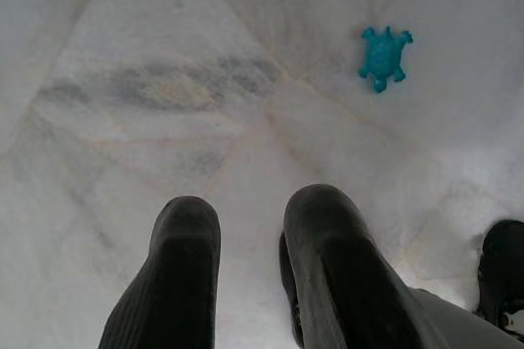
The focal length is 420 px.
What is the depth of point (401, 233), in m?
0.623
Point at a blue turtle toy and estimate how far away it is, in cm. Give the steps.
Location: (384, 48)
Edge pixels: (382, 91), (388, 26)
Size in pixels = √((388 - 382)² + (91 - 26)²) = 65 px
True size ≈ 9.0 cm
Distance from the camera = focal length × true size / size in pixels = 420 × 9.0 / 65 = 58.2 cm
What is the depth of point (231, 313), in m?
0.650
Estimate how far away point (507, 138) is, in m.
0.602
